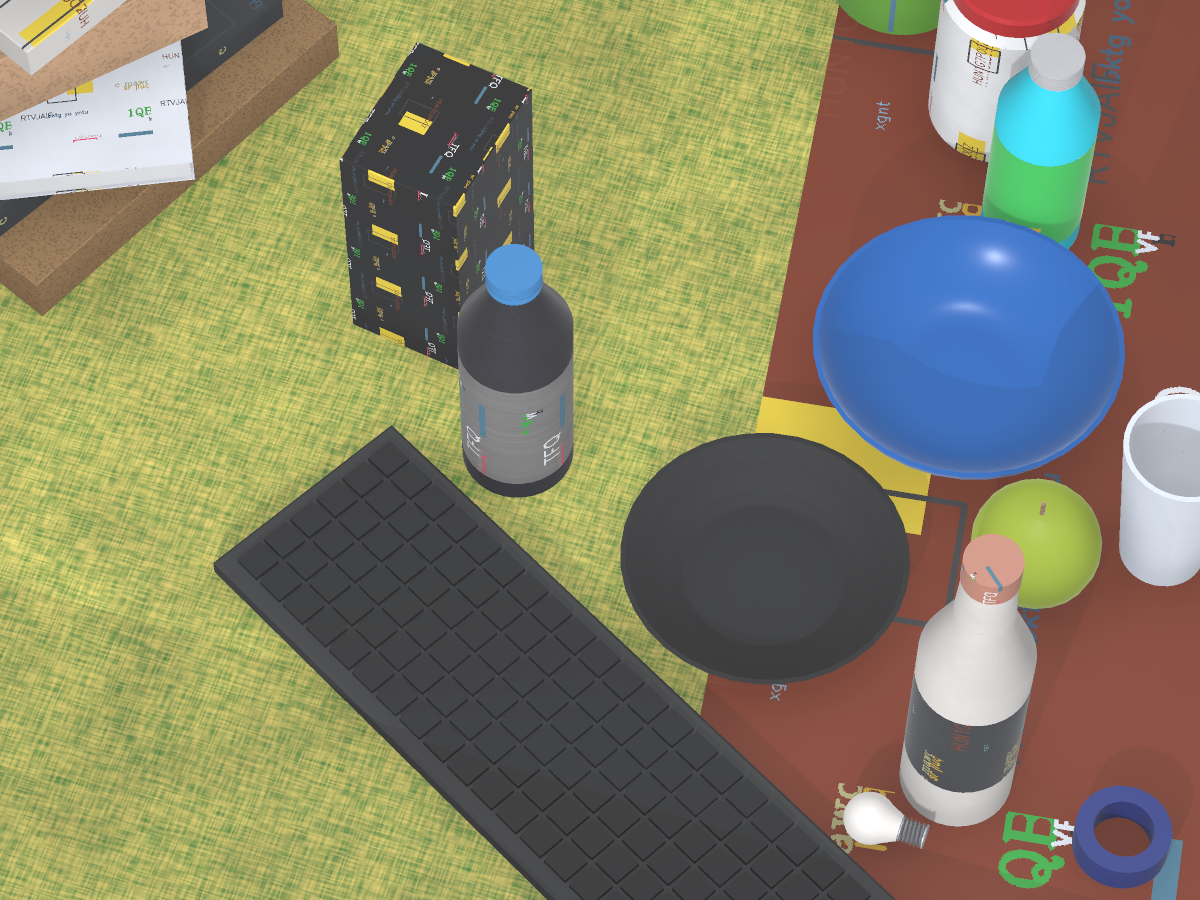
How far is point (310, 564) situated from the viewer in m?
2.217

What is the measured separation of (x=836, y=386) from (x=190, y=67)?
42.1 centimetres

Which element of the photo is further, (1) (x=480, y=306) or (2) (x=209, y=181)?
(2) (x=209, y=181)

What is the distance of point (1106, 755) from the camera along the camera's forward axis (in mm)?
2178

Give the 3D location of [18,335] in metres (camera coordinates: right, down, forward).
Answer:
(-0.330, -0.065, 2.314)

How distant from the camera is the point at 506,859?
214.2 centimetres

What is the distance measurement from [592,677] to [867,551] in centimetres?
17.0

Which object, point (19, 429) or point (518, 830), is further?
point (19, 429)

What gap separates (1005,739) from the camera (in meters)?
2.082

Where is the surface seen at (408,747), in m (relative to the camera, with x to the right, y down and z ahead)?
(-0.102, 0.158, 2.163)

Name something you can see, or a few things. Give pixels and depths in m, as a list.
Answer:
- bulb (880, 822): 2.130 m
- plate (765, 558): 2.236 m

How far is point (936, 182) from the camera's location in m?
2.372

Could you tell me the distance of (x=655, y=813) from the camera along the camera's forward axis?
2.140 meters

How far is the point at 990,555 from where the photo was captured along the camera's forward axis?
77.78 inches

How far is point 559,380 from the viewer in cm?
217.6

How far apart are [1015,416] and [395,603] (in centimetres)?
36.7

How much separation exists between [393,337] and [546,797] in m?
0.309
